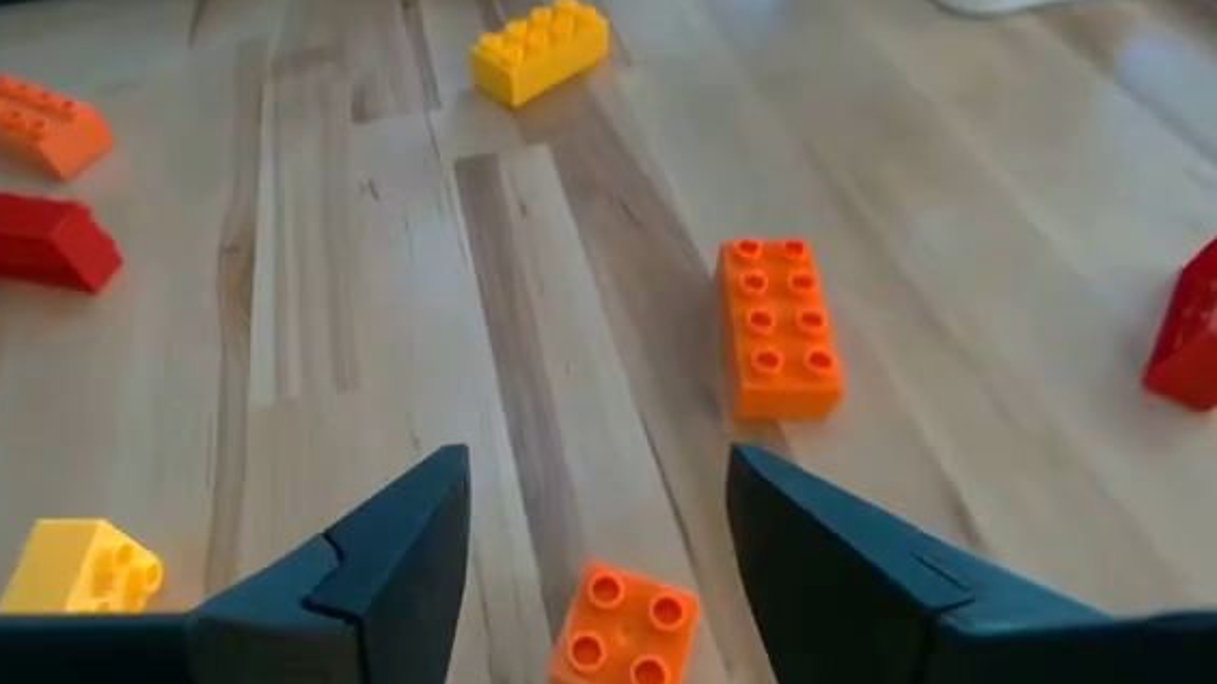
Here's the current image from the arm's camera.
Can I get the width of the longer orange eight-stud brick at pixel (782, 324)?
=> 3.3 centimeters
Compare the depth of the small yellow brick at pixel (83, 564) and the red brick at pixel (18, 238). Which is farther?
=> the red brick
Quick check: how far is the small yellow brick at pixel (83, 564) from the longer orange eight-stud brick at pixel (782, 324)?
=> 21.6 centimeters
